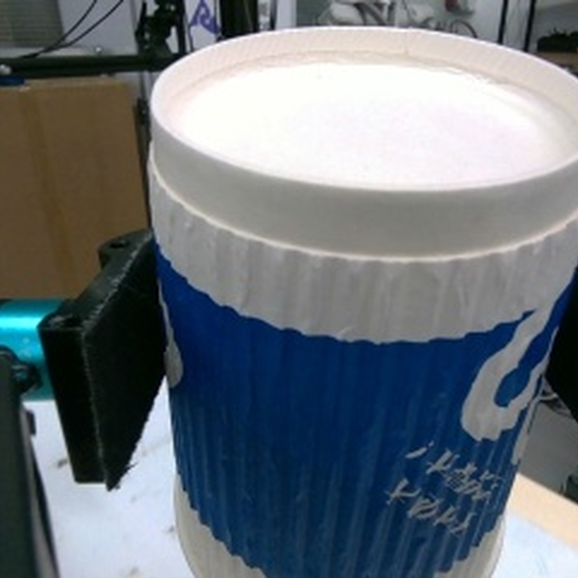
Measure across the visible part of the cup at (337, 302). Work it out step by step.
Actual size ≈ 6.0 cm
Edges: (162, 302), (564, 302)
Size in pixels = 564 − 162 = 402 px
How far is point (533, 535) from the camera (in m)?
0.497
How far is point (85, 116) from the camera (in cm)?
190.1
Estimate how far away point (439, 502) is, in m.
0.081
